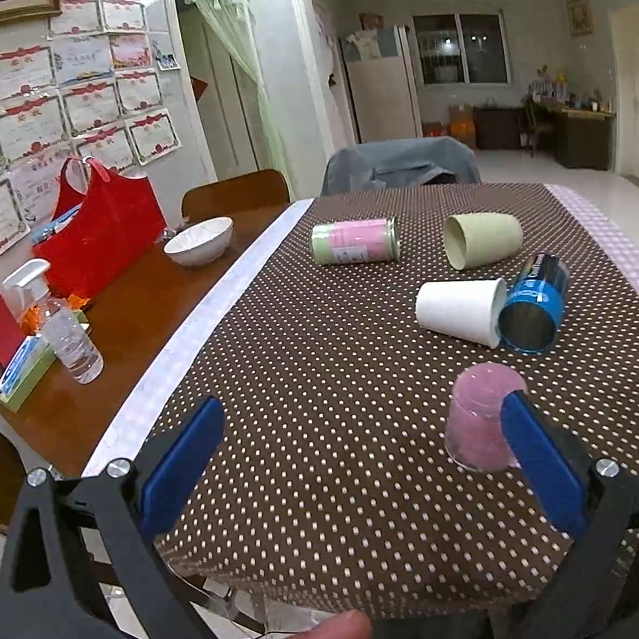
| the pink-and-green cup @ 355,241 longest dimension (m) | 0.131 |
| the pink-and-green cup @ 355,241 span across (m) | 0.067 |
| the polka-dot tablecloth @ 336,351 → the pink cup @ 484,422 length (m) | 0.207 |
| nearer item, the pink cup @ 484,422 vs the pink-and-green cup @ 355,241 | pink cup |
